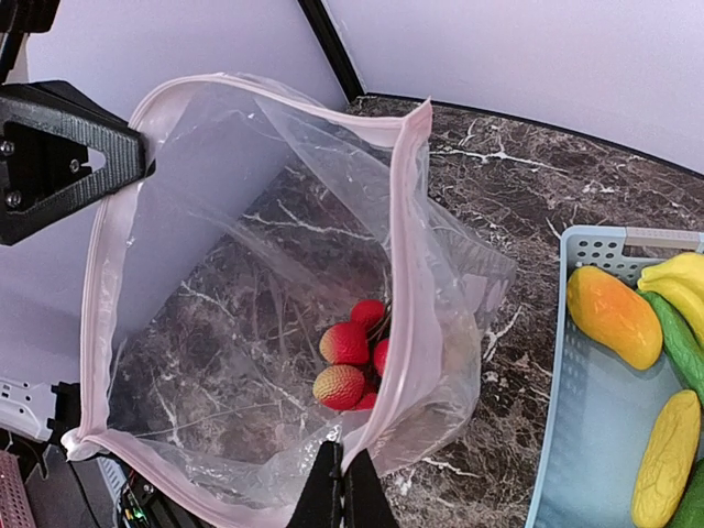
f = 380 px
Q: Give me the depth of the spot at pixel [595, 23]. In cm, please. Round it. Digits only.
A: 33
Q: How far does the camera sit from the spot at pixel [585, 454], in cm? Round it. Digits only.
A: 26
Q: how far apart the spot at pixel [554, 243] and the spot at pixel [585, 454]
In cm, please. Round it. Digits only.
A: 23
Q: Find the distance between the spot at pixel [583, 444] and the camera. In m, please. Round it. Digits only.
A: 0.26
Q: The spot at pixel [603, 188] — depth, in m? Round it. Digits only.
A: 0.39
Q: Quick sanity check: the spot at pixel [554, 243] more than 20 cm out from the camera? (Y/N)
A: Y.
